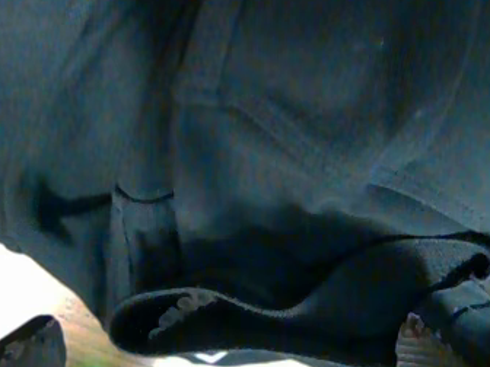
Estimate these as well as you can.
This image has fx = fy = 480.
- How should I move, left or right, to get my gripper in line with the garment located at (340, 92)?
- right
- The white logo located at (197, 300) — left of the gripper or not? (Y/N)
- Y
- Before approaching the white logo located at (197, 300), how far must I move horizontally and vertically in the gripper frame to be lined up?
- left 1.3 cm / down 5.7 cm
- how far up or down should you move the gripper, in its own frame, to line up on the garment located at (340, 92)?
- up 2.6 cm
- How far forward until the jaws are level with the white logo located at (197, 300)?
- approximately 7.5 cm
